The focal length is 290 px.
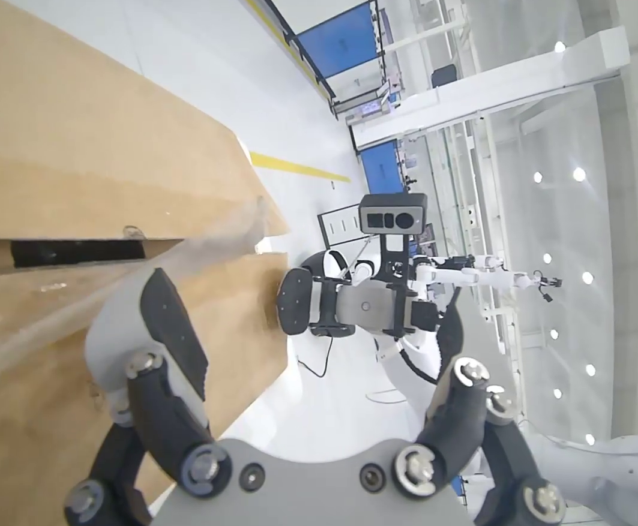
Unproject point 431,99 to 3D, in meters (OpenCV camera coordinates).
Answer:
(2.395, -3.511, 6.218)

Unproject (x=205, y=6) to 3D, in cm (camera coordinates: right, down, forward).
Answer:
(-74.3, -167.4, 183.2)

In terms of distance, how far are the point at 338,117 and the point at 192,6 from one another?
4.690m

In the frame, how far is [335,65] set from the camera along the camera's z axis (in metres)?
4.400

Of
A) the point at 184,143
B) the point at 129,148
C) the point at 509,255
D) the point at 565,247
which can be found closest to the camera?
the point at 129,148

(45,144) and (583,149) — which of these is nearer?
(45,144)

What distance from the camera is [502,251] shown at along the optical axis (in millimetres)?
7776

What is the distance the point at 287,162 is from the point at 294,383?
2451mm

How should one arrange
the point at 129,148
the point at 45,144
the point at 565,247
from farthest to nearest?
the point at 565,247 → the point at 129,148 → the point at 45,144

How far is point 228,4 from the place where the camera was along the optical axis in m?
2.180

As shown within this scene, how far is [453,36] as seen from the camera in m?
6.644

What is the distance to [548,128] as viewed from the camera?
20.738ft

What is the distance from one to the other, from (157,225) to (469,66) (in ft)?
28.735

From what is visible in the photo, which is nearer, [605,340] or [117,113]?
[117,113]

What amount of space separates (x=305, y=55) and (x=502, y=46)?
5456 mm

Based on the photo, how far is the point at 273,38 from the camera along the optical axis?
3.051m

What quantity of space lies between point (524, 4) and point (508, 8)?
13.62 inches

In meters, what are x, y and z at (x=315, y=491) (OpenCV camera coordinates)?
(-0.001, 0.045, 0.053)

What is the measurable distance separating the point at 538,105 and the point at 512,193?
6.723ft

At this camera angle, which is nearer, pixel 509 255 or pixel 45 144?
pixel 45 144

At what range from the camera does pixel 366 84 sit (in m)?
5.359

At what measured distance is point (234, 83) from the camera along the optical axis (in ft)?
6.766

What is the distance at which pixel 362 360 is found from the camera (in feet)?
12.604
